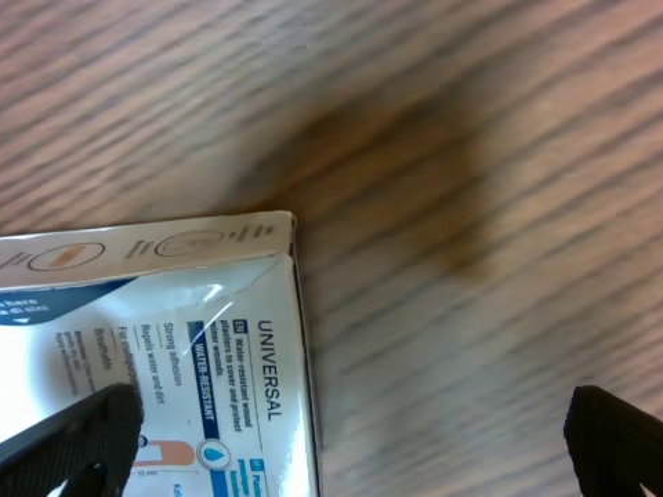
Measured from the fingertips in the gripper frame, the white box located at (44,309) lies 0.061 meters to the left, 0.022 meters up and 0.005 meters forward.
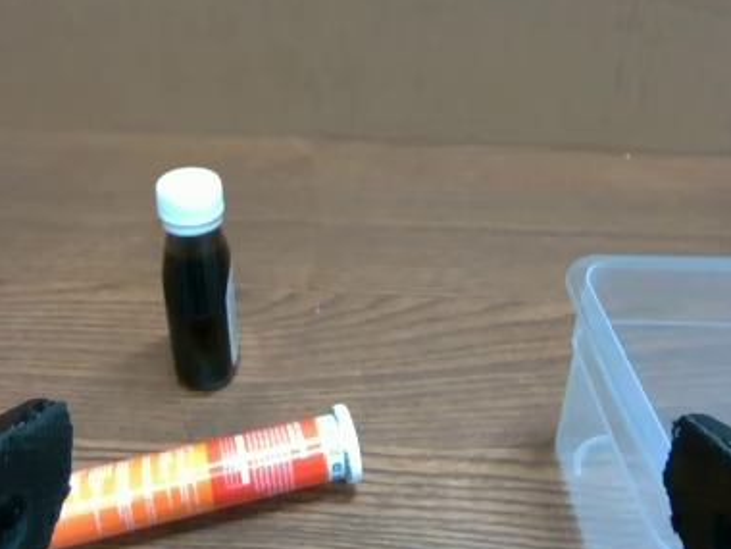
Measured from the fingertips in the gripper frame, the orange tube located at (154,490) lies 0.085 meters to the left, 0.134 meters down and 0.103 meters forward.
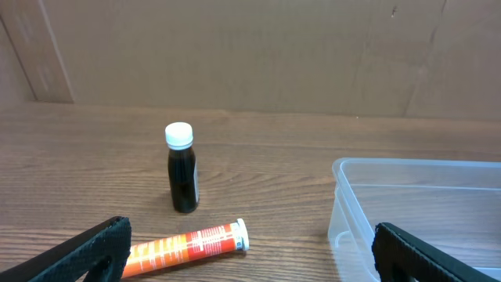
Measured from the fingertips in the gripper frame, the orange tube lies 0.082 meters to the left, 0.133 meters down and 0.104 meters forward.
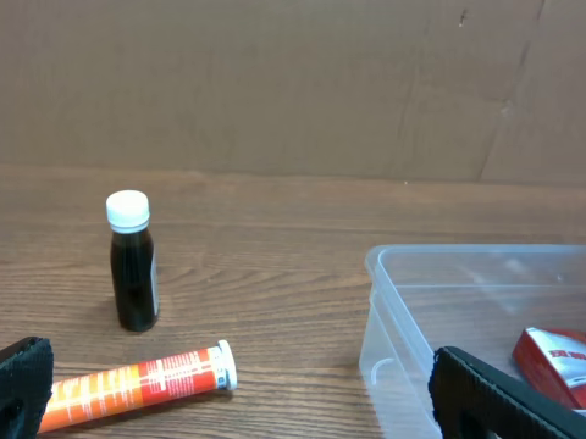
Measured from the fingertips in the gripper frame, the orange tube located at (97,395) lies 0.090 meters to the left, 0.134 meters down and 0.102 meters forward.
